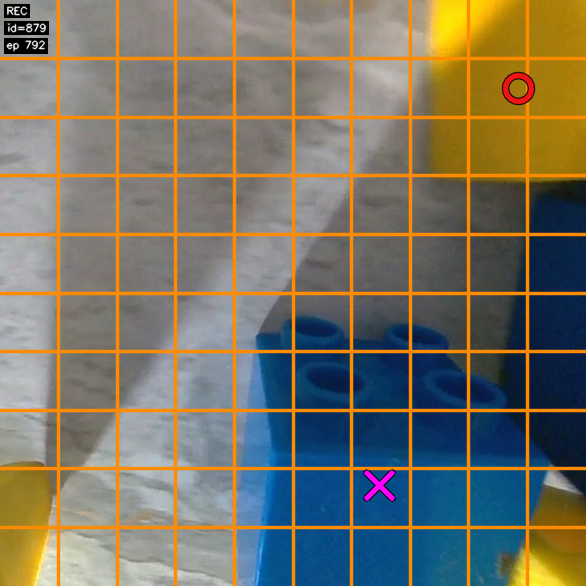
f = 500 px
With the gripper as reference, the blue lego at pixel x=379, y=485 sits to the right.
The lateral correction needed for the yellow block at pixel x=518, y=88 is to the right.
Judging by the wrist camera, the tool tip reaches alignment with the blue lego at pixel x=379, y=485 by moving up.
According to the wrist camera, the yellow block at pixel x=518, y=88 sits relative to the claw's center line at 70 millimeters up.
